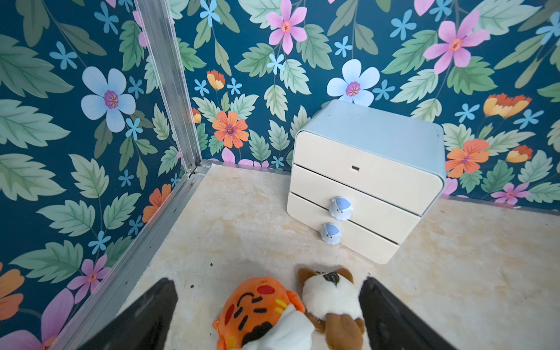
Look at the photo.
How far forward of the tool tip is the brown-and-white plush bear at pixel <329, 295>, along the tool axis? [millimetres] 86 millimetres
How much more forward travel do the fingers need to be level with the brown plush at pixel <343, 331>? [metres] 0.054 metres
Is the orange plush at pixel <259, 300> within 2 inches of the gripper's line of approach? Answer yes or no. no
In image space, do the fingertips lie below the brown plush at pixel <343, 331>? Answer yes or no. no
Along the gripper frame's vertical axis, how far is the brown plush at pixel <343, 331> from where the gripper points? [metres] down by 0.145 metres
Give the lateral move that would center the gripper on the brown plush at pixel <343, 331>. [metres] right by 0.077 metres
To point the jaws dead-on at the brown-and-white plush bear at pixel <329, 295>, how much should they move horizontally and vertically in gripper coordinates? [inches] right by 2.8 inches; down by 5.4 inches
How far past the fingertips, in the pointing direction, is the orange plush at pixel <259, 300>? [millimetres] 68 millimetres
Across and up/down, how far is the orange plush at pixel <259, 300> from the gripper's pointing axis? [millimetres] left by 12 millimetres; down by 119 millimetres
